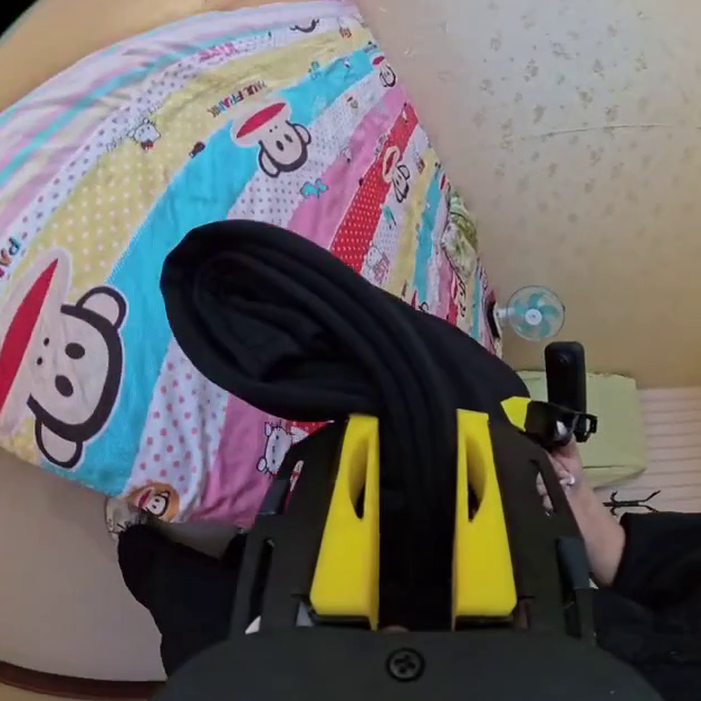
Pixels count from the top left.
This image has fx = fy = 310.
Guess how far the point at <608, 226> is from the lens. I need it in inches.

53.7 in

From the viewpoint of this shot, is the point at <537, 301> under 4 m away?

yep

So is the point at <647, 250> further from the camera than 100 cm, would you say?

yep

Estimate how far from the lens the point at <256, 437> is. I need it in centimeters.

50.6 cm

